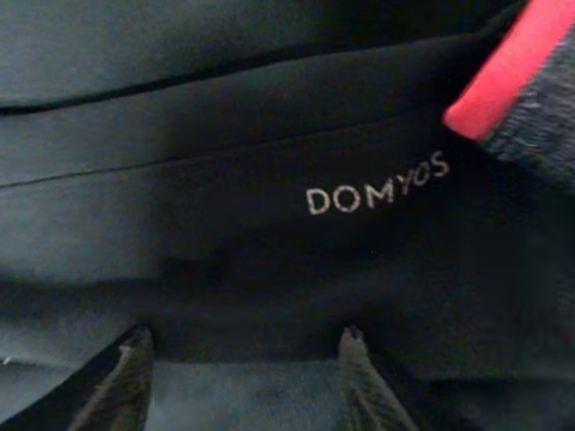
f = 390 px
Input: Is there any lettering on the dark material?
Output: Yes, there is a word printed on it in pale letters.
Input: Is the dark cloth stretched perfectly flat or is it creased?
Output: Creased, with some folds
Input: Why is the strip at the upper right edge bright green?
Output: The strip at the upper right is not green; it is a bright pinkish red.
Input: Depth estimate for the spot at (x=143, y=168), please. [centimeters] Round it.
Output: About 9 centimeters.
